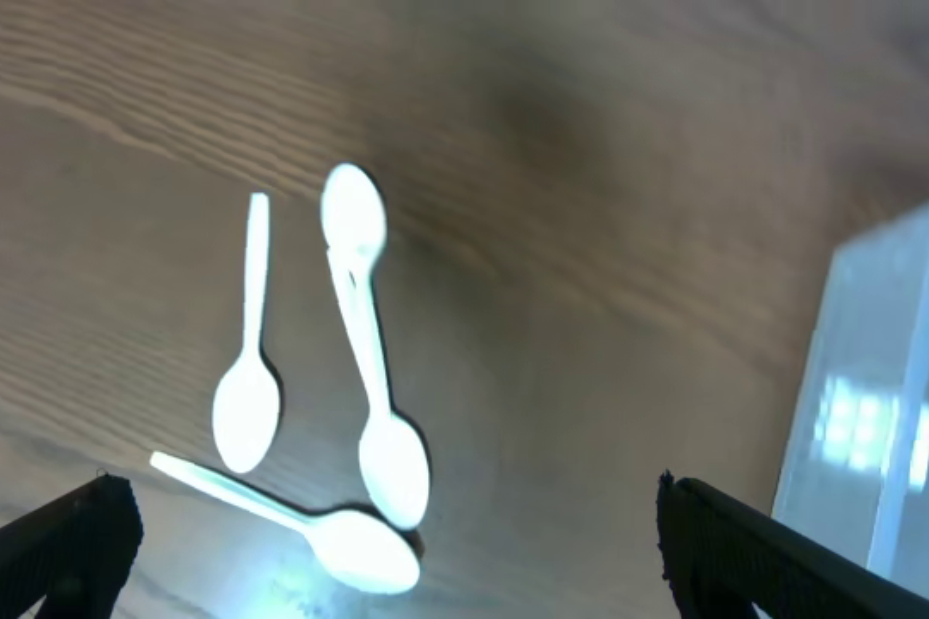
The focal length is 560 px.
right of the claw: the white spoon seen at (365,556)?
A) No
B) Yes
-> A
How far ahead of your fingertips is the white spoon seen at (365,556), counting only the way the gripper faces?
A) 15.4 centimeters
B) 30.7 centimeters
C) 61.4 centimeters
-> A
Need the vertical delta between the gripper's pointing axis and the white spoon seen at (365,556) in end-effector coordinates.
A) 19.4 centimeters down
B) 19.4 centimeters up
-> A
